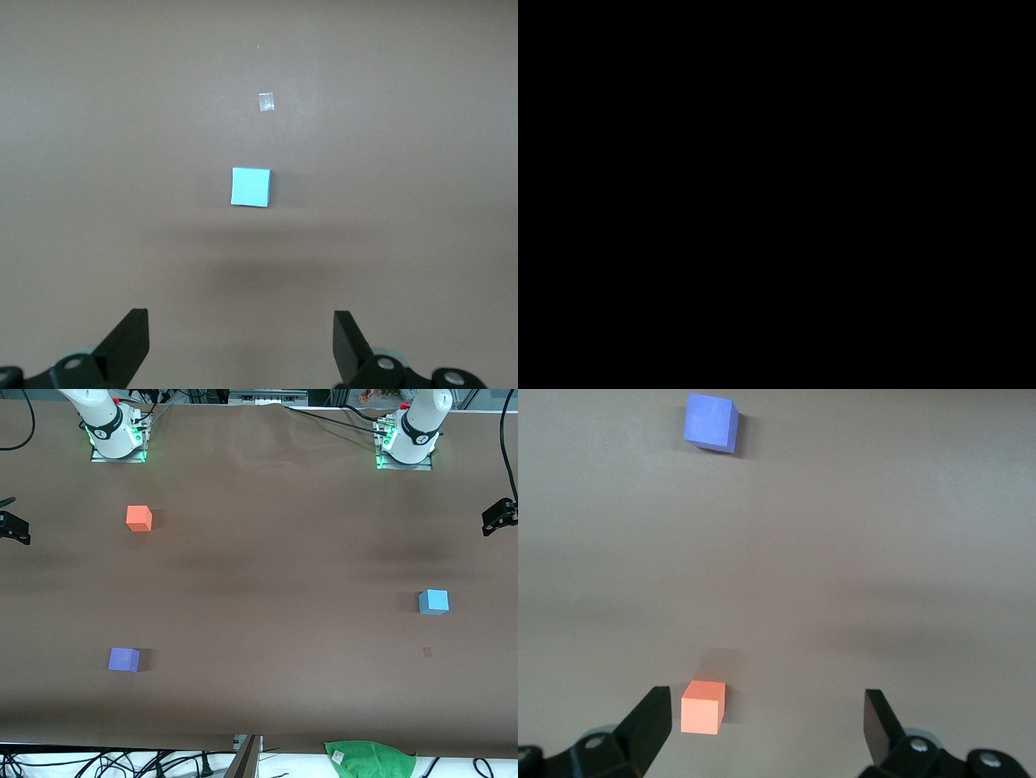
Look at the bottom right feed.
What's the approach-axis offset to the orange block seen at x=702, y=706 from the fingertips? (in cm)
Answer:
35.3 cm
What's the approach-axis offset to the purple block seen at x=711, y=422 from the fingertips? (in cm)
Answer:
30.8 cm
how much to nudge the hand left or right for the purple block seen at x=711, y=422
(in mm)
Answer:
96 mm left
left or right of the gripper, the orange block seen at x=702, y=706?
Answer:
left
